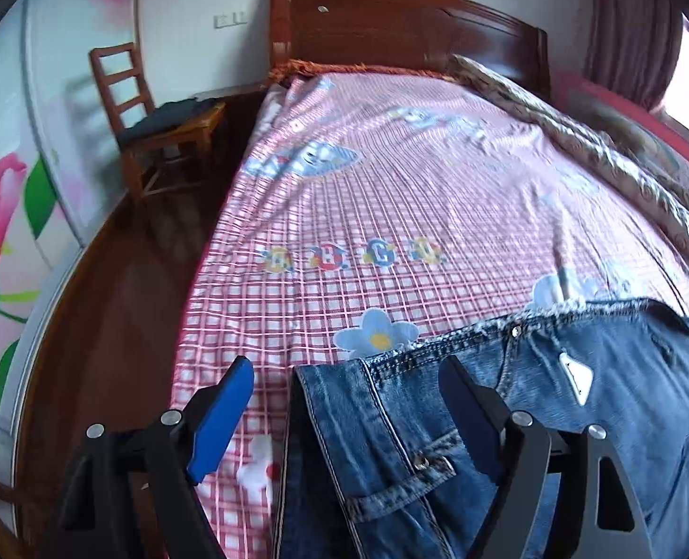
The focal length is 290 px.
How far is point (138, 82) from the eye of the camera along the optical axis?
79.6 centimetres

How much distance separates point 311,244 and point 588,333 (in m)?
0.27

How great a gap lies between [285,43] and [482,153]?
3.991 ft

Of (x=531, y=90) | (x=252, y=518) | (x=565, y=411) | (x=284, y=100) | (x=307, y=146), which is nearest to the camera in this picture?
(x=252, y=518)

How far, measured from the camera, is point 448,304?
22.2 cm

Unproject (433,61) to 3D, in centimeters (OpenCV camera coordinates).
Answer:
(49.8, -122.3, 122.7)

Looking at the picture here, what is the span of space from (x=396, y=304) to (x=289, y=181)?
0.743ft

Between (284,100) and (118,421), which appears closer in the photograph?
(118,421)

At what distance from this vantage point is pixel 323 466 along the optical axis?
0.13 meters

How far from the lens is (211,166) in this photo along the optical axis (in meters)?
0.88

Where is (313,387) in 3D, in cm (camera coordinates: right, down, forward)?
(-1.7, 6.0, 15.5)

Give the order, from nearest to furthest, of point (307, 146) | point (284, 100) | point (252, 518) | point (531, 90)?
point (252, 518)
point (307, 146)
point (284, 100)
point (531, 90)

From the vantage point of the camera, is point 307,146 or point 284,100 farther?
point 284,100

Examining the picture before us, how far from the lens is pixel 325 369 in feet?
0.54

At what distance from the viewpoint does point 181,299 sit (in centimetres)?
81.6

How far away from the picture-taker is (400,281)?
23.6 cm

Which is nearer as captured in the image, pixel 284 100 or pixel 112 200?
pixel 284 100

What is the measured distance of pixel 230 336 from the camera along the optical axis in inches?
7.42

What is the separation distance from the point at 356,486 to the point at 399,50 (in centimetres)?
172.4

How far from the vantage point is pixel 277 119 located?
59.2 centimetres

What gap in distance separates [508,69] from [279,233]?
6.488 feet

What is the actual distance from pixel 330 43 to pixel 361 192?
134.8cm

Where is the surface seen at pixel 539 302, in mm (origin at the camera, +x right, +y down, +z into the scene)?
(182, 20, 226)
